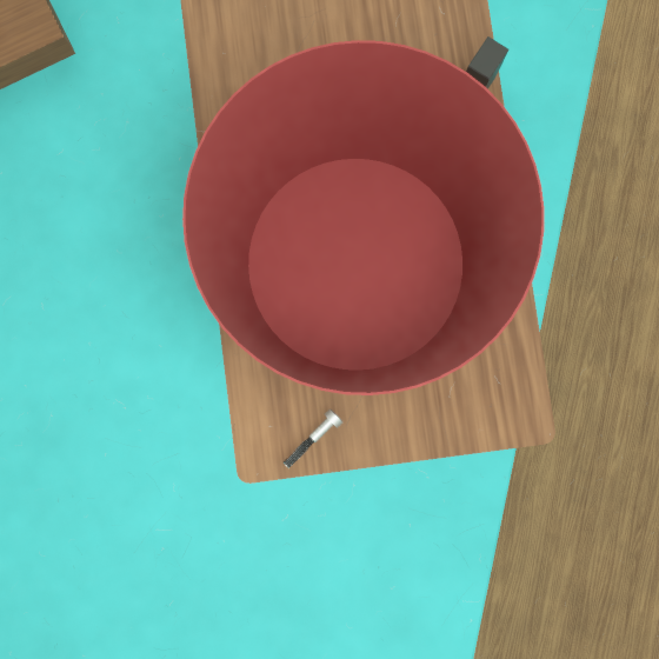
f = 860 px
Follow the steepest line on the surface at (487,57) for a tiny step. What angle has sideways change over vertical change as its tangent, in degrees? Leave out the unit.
90

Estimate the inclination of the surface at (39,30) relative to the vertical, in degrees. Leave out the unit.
90

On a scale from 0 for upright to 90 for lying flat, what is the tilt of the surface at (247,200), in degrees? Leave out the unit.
8

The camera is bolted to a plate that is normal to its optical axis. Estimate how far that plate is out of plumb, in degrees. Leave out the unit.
84

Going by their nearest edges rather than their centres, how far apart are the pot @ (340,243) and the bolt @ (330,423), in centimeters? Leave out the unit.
3.0

